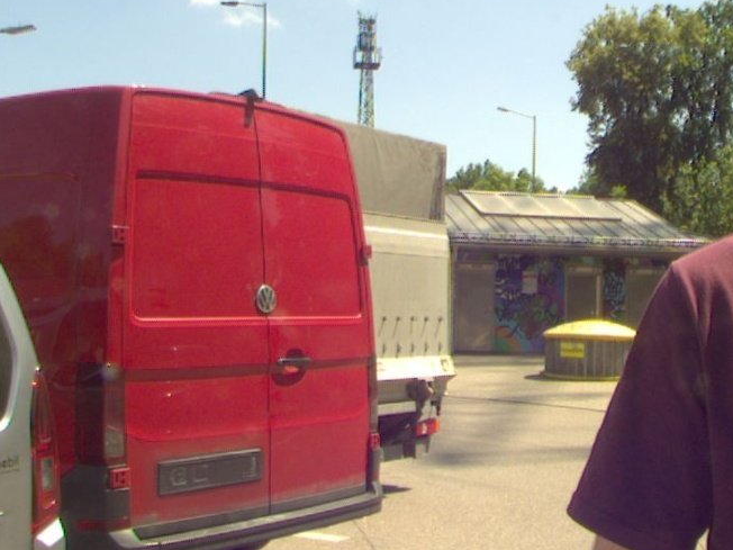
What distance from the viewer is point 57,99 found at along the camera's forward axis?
5357mm

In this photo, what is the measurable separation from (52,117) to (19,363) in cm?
175

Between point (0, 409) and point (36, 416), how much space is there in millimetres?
232

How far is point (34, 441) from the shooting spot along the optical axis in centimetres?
403

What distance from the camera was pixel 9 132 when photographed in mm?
5560

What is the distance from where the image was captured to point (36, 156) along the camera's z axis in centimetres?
538

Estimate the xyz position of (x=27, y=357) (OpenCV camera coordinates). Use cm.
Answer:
(-129, 29, 403)

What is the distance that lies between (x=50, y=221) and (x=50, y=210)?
6 centimetres

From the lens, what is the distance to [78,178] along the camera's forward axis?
515cm

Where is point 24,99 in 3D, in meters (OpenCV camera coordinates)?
(-1.78, -0.82, 5.54)

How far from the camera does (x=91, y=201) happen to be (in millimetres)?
5081

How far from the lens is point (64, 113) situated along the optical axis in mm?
5308

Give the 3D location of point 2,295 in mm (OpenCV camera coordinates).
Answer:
(-1353, 70, 3975)

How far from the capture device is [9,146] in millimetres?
5534

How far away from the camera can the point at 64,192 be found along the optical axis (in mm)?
5211
